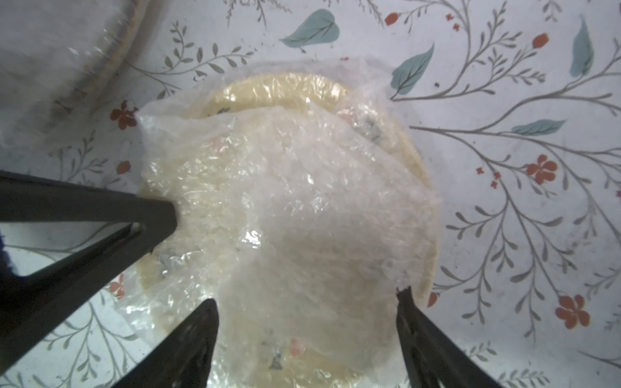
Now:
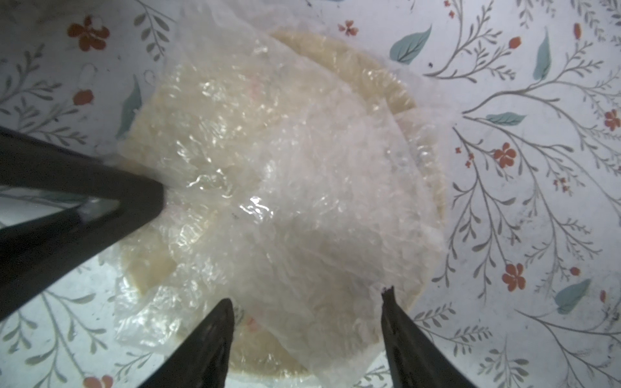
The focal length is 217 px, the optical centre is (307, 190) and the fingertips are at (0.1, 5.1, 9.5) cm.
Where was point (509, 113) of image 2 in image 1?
[542, 120]
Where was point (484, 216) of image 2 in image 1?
[522, 241]
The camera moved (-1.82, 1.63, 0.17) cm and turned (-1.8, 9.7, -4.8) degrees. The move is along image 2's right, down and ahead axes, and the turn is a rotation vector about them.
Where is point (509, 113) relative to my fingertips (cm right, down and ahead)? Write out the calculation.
Match in image 1: (542, 120)
Lens distortion: small
With the camera's turn undone = (542, 120) rotated by (1.8, -9.7, 4.8) degrees = (480, 139)
Parallax in x = 480 - 509 = -29 px
Pixels from centre = 480 - 307 = 173 px
Depth = (focal length * move right - pixels from centre * move ahead) / parallax = (217 * (-1.82) - 173 * 0.17) / (-29) = (-394.94 - 29.41) / (-29) = -424.35 / (-29) = 14.6 cm
Right of the camera ~ 13.6 cm
Down from the camera ~ -4.8 cm
From the fingertips = (right, down, depth) - fingertips = (13.6, -4.8, 14.6) - (0.1, 5.1, 9.5) = (13.5, -9.9, 5.1) cm
Is that point where the fingertips would close? no
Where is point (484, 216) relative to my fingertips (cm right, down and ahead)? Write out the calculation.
Match in image 1: (522, 241)
Lens distortion: small
With the camera's turn undone = (522, 241) rotated by (1.8, -9.7, 4.8) degrees = (454, 242)
Parallax in x = 454 - 484 = -30 px
Pixels from centre = 454 - 307 = 147 px
Depth = (focal length * move right - pixels from centre * move ahead) / parallax = (217 * (-1.82) - 147 * 0.17) / (-30) = (-394.94 - 24.99) / (-30) = -419.93 / (-30) = 14.0 cm
Right of the camera = (x - centre x) * depth / focal length = (484 - 307) * 14.0 / 217 = 11.4 cm
Down from the camera = (y - centre y) * depth / focal length = (216 - 190) * 14.0 / 217 = 1.7 cm
From the fingertips = (right, down, depth) - fingertips = (11.4, 1.7, 14.0) - (0.1, 5.1, 9.5) = (11.3, -3.4, 4.5) cm
Is that point where the fingertips would close? no
